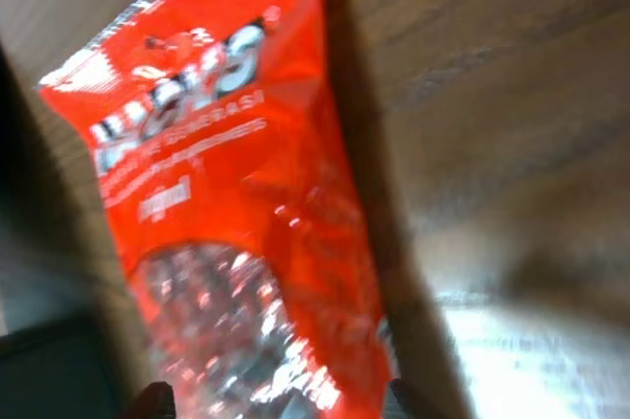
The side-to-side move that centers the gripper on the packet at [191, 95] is 0.024m to the left.
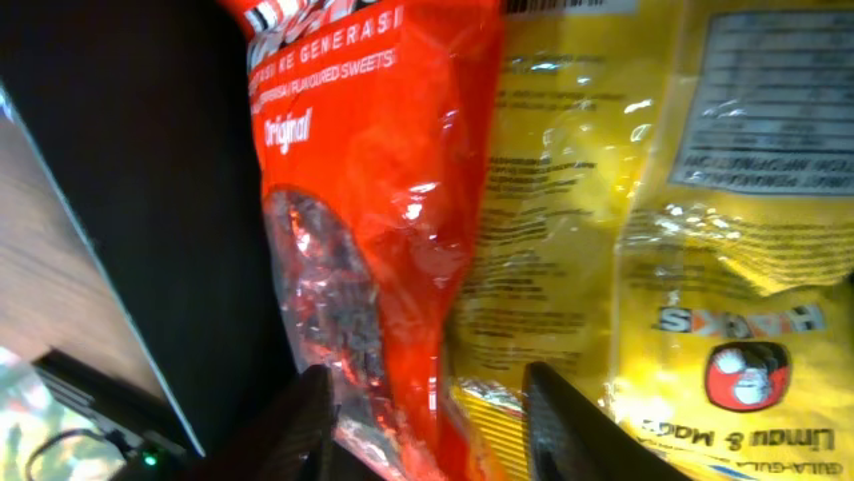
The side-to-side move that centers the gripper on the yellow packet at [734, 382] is 0.067m to the right.
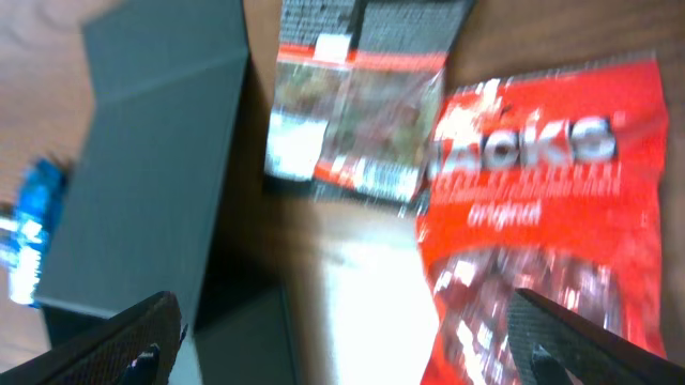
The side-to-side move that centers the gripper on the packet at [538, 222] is 0.086m to the right.
